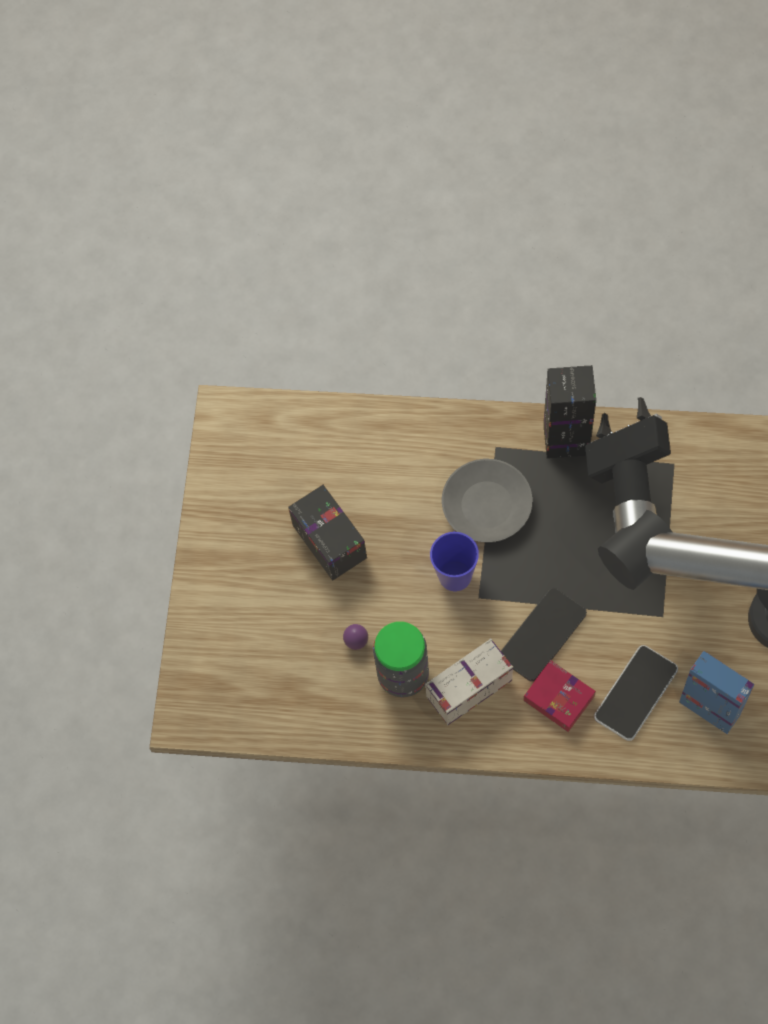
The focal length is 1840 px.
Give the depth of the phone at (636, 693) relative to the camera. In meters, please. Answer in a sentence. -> It's roughly 3.01 m from the lens.
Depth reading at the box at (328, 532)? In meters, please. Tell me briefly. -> 3.06 m from the camera.
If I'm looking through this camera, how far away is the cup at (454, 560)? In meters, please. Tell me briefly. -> About 3.12 m.
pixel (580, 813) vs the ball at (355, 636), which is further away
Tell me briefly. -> Looks like pixel (580, 813).
